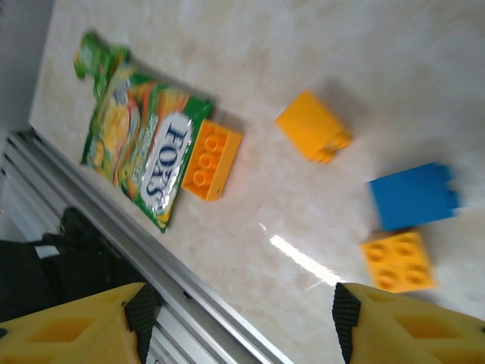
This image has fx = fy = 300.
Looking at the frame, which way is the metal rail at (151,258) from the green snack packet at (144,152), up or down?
down
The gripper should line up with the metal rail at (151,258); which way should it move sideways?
left
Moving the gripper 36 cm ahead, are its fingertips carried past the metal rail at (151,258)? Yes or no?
yes
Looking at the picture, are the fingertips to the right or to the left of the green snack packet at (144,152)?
right
